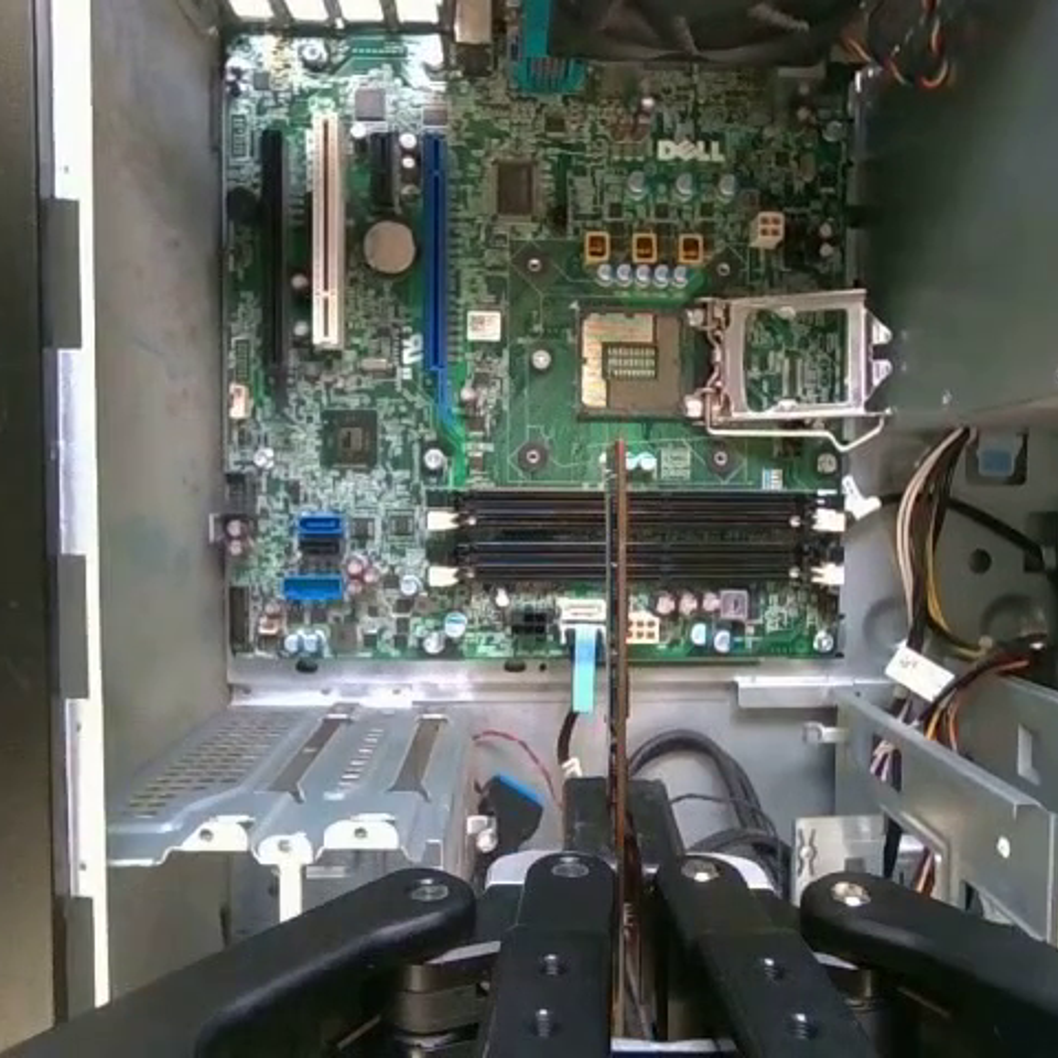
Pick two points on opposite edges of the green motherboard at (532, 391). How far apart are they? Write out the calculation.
Real span ≈ 22.5 cm
Endpoints: (528, 654), (537, 84)
Span in pixels = √((537 - 528)² + (654 - 84)²) = 570 px
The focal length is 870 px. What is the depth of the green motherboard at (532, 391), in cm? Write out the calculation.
Distance from the camera = focal length × real span / span in pixels = 870 × 22.5 / 570 = 34.3 cm
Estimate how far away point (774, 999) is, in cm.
8.3
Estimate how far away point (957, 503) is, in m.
0.360
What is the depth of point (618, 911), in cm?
11.5
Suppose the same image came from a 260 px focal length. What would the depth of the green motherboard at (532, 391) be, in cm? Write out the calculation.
Distance from the camera = focal length × real span / span in pixels = 260 × 22.5 / 570 = 10.3 cm
